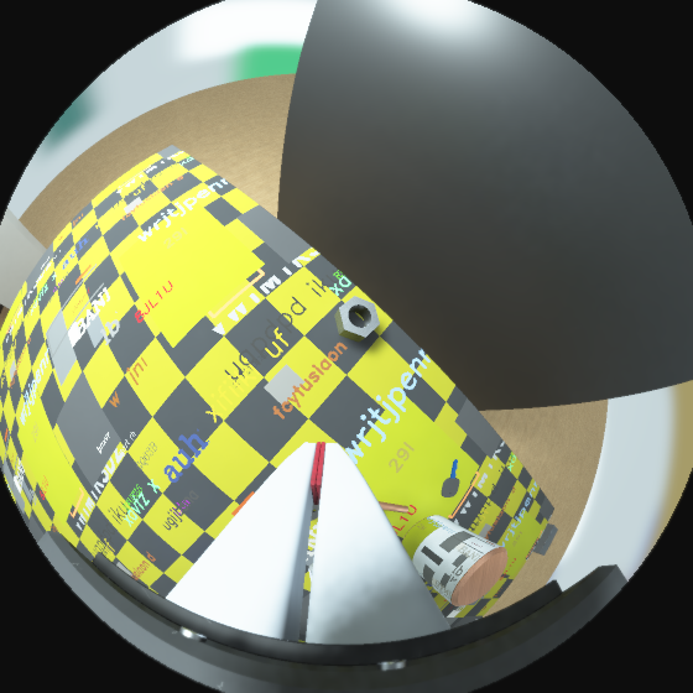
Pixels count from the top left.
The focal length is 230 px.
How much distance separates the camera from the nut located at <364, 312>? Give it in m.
0.237 metres
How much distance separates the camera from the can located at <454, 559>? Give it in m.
0.124 metres
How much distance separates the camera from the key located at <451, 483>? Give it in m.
0.226 metres
